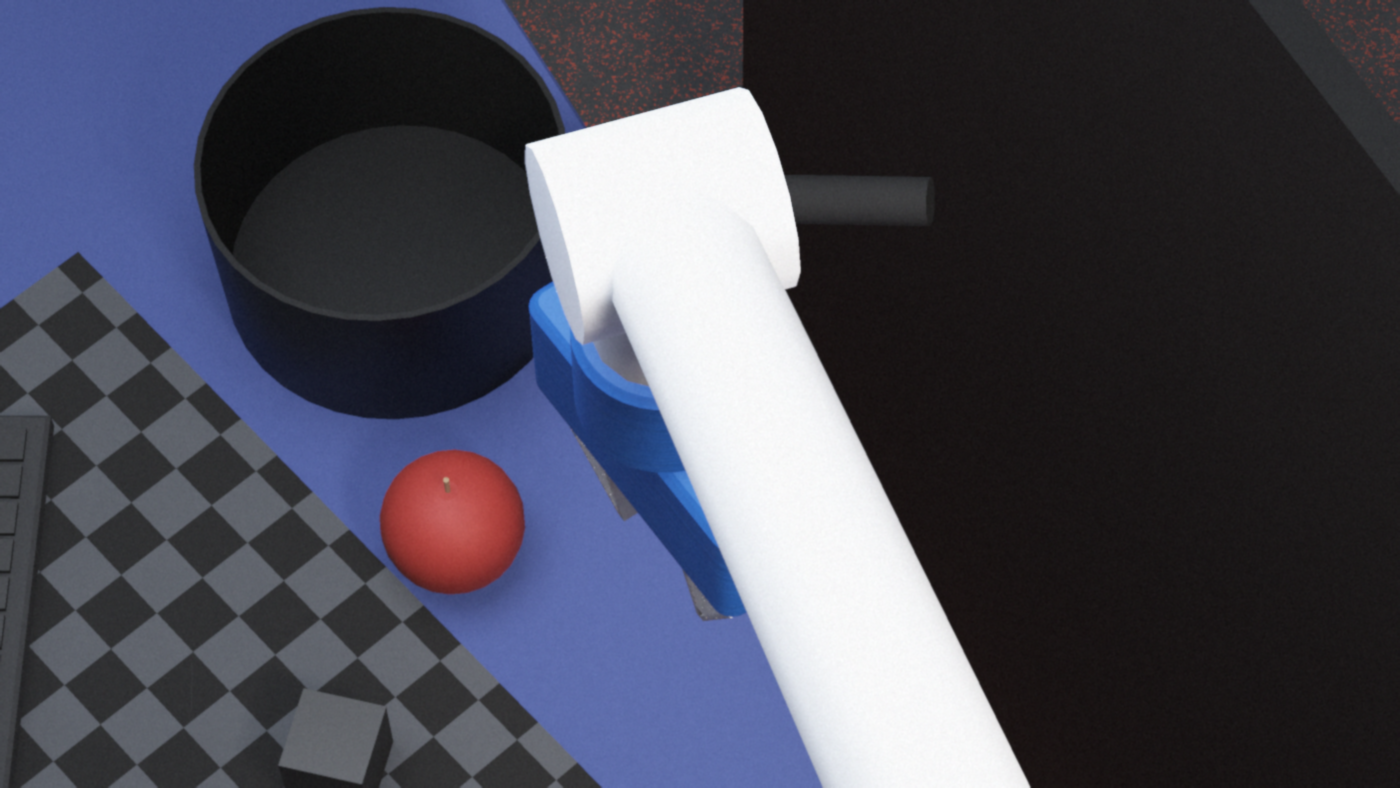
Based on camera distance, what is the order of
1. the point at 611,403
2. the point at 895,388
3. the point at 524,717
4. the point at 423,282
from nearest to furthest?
the point at 611,403, the point at 524,717, the point at 423,282, the point at 895,388

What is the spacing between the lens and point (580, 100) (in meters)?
2.80

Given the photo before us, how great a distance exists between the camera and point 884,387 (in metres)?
2.34

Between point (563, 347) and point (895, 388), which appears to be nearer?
point (563, 347)

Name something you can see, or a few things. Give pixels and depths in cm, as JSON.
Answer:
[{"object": "pot", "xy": [406, 209], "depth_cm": 168.8}]

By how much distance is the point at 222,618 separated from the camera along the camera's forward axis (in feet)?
5.20

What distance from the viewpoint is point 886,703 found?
95.0 cm

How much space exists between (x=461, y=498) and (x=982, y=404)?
2.229 ft

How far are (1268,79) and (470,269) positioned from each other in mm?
385

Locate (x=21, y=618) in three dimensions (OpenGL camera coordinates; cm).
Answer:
(-30.4, -10.0, -157.1)

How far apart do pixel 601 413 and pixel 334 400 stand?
0.43 meters

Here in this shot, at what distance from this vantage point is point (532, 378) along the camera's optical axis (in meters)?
1.65

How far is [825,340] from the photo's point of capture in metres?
2.42

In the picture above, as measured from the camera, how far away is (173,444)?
1.63 m

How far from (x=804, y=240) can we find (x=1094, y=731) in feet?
1.25

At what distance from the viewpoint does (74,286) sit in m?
1.67

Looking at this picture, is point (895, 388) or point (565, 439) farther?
point (895, 388)

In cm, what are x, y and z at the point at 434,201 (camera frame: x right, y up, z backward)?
(-12.8, 9.3, -169.0)
